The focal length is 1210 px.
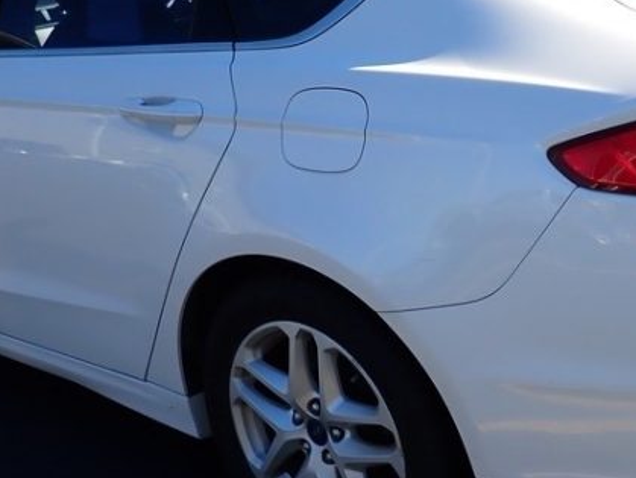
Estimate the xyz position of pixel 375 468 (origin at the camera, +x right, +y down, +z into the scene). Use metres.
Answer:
(0.13, 0.50, 2.67)

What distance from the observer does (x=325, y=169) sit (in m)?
2.49

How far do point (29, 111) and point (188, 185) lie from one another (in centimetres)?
68

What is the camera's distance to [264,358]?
2822 mm

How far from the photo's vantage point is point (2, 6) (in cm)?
348

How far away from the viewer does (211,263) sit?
276cm

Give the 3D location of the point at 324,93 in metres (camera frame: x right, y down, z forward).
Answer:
(0.01, -0.30, 2.53)

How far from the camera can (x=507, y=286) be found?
223 cm

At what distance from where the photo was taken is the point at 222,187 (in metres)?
2.69

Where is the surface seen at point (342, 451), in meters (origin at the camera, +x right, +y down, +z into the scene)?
(0.06, 0.47, 2.69)

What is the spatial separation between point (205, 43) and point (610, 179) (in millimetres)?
1138

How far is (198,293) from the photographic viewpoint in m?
2.87

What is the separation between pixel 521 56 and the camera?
2.28 m

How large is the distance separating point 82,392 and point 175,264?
134cm

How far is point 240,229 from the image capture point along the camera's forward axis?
8.65ft
